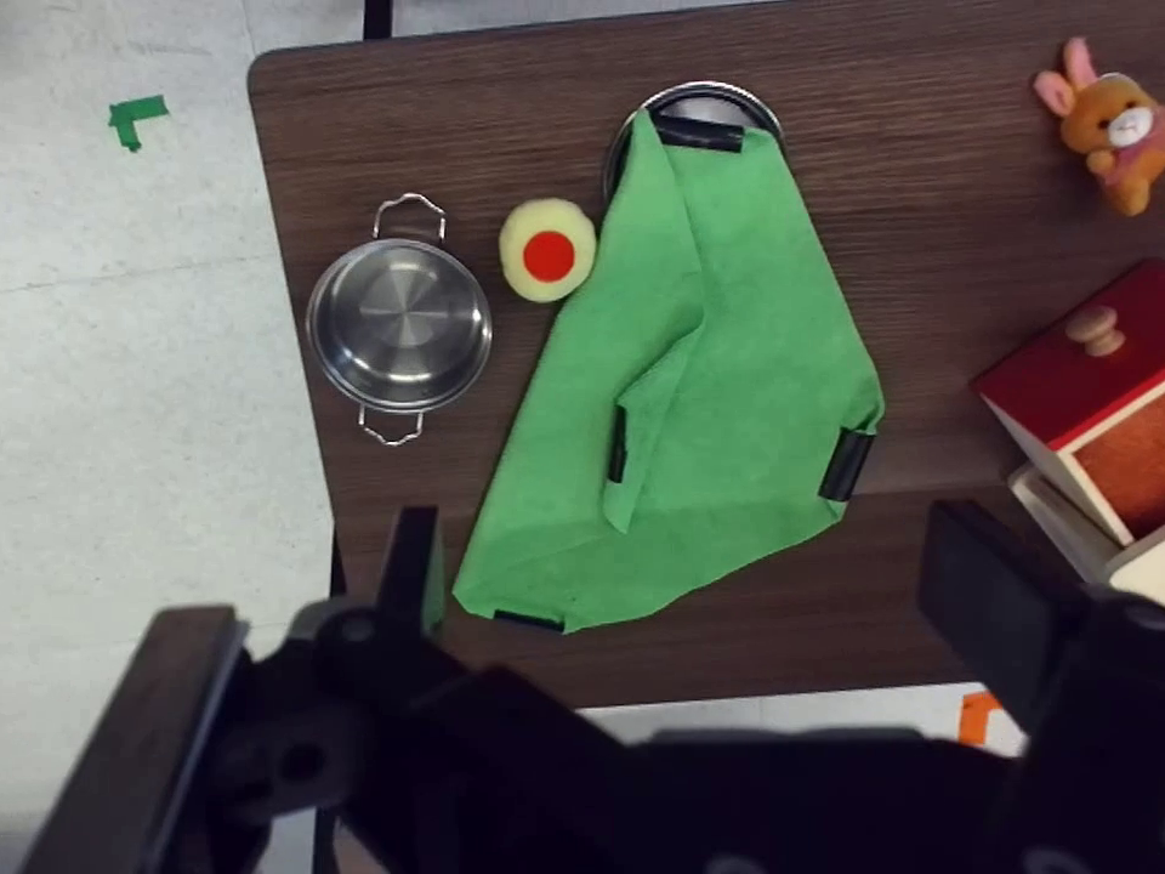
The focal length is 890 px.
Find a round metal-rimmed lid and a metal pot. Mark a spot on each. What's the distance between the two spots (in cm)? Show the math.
Round metal-rimmed lid: pixel (714, 102), depth ≈ 47.9 cm
Metal pot: pixel (401, 324), depth ≈ 52.1 cm
Gap across the image ≈ 20.9 cm
Depth gap = 52.1 - 47.9 = 4.2 cm
Straight-line distance = √(gap across the image² + depth gap²) = √(20.9² + 4.2²) = 21.3 cm
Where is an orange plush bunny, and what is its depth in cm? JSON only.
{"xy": [1106, 121], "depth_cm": 46.1}
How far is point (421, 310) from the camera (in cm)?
51.8
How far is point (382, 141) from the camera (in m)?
0.49
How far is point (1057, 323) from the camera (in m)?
0.53
